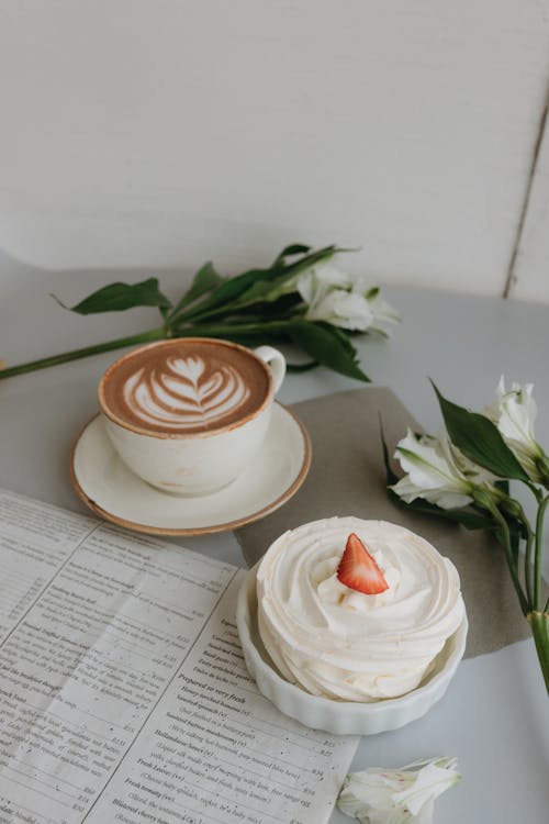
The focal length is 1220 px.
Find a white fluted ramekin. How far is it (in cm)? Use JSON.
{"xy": [326, 705], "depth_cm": 61.1}
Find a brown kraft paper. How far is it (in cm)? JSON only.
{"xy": [370, 499], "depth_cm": 76.7}
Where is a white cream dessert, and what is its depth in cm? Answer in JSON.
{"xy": [354, 619], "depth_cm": 61.9}
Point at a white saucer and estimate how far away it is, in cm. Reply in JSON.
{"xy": [191, 511], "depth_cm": 74.3}
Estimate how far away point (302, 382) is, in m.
0.890
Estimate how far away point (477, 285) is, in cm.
99.3
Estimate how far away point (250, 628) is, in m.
0.653
